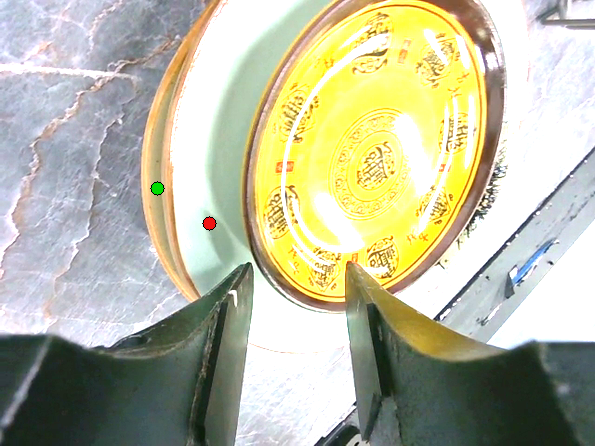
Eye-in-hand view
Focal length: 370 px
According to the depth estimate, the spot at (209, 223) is 133 mm from the camera.
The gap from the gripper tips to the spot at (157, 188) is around 62 mm.
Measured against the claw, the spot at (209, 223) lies left.
